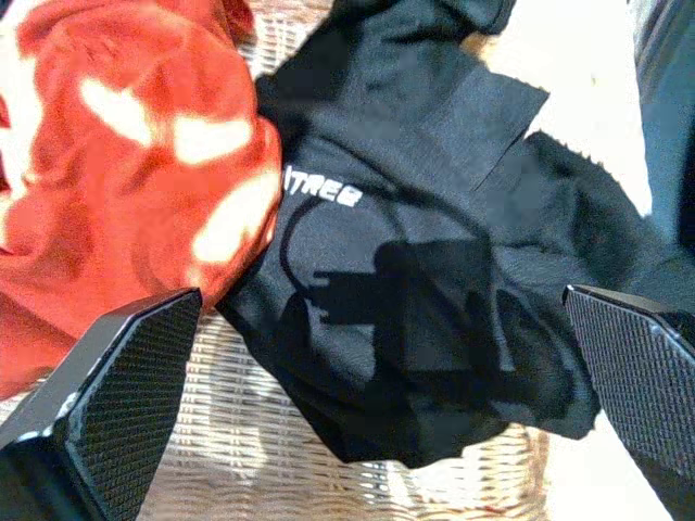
The distance between the camera and the black garment located at (434, 294) comes out to 19.3 centimeters.
The black garment located at (434, 294) and the surface at (155, 503) are 16.4 centimeters apart.
Out of the surface at (155, 503) and the surface at (90, 72), the one further from the camera is the surface at (155, 503).
Weighing the surface at (639, 417) against the surface at (85, 48) for camera distance, the nearer is the surface at (639, 417).
